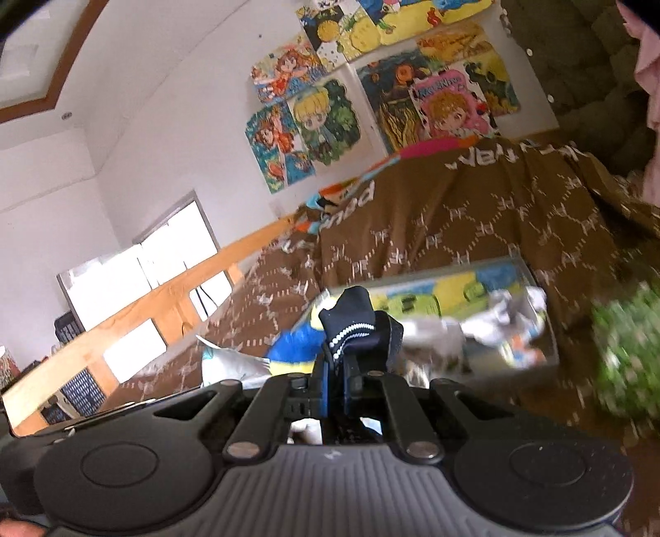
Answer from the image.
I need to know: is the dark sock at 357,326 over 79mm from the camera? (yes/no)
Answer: Yes
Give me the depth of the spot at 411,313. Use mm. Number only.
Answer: 460
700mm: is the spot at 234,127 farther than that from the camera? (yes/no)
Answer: Yes
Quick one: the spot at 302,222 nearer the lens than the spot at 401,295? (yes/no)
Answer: No
